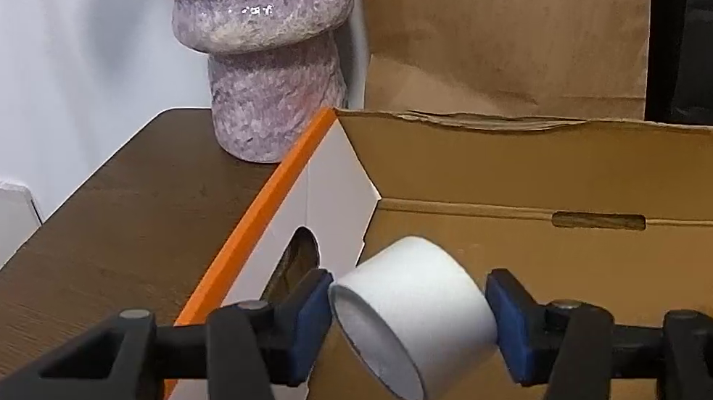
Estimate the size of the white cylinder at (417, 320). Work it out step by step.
Real size ≈ 3.8 cm
Endpoints: (369, 258), (460, 376)
Size in the image = √((460 - 369)² + (376 - 258)²) = 149 px
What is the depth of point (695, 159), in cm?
28.3
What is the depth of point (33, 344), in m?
0.236
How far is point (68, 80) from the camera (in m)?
0.543
